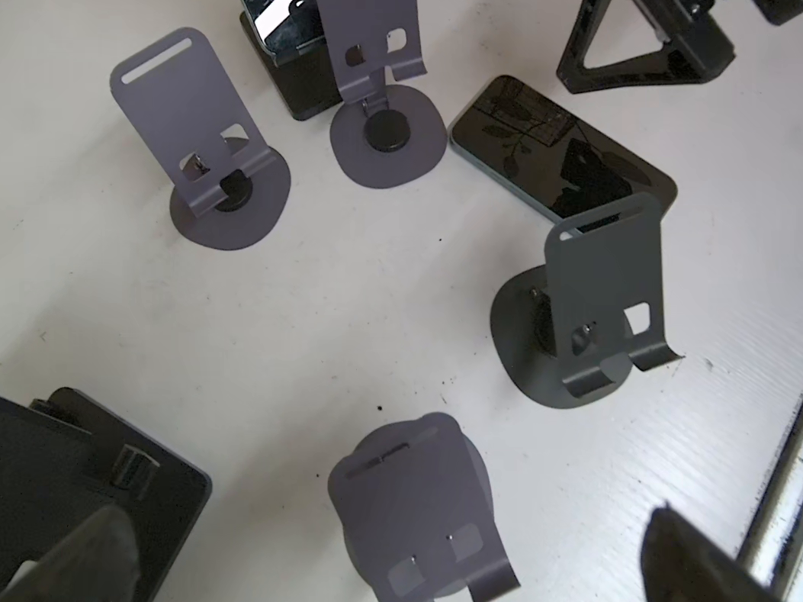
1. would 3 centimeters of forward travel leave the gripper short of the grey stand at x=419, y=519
yes
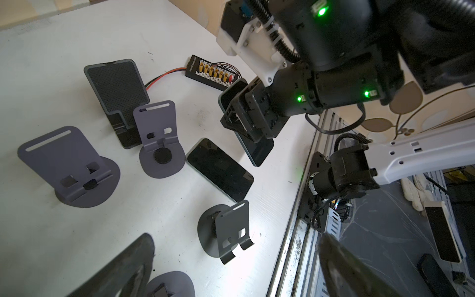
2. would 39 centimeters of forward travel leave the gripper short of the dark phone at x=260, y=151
no
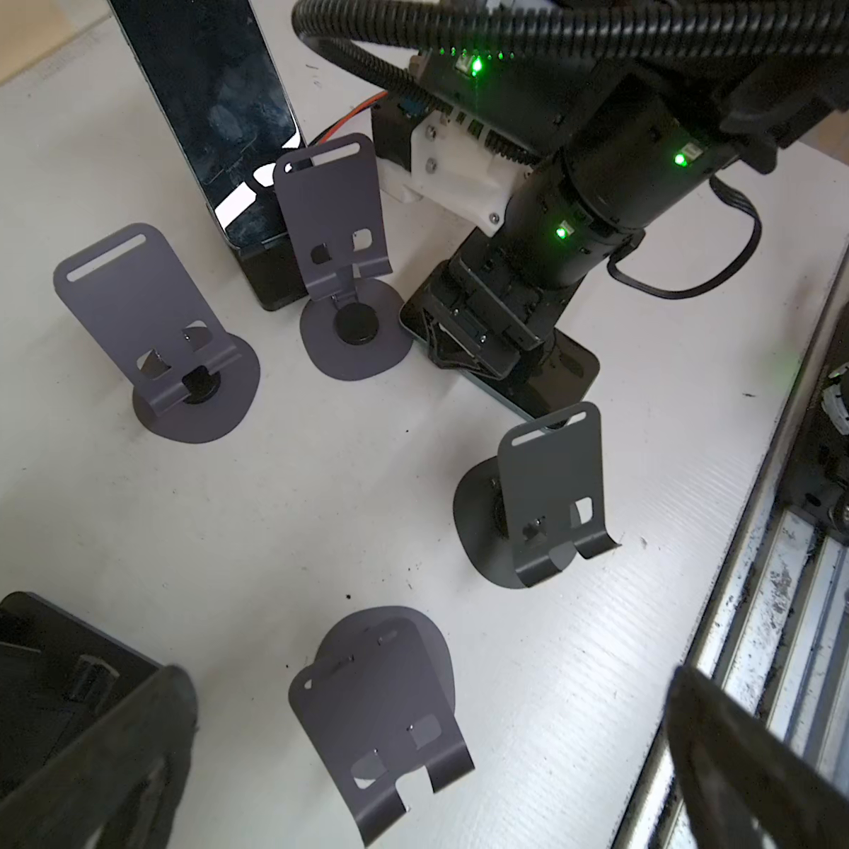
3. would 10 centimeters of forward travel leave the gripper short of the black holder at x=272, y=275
yes
